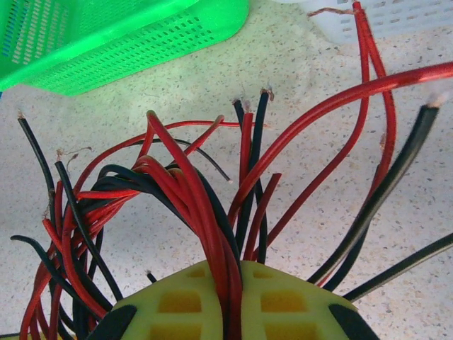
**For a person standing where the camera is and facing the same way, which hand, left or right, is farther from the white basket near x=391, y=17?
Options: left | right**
left

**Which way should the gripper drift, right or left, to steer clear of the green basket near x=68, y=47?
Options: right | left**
right

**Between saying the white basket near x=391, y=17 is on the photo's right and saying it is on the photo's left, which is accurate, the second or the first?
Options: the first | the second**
the first

